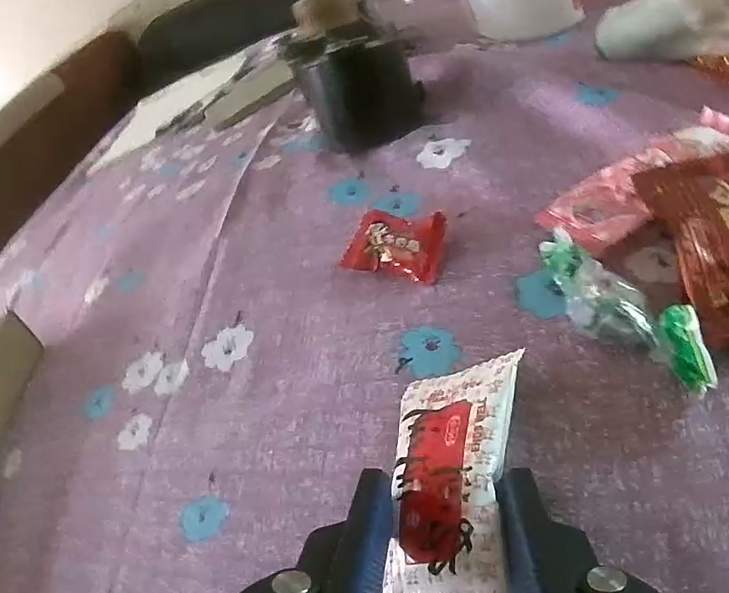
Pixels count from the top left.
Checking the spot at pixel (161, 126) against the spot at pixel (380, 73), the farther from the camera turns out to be the spot at pixel (161, 126).
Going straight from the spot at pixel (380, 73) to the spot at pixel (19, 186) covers 143.1 cm.
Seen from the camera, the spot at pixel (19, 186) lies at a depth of 123.6 cm.
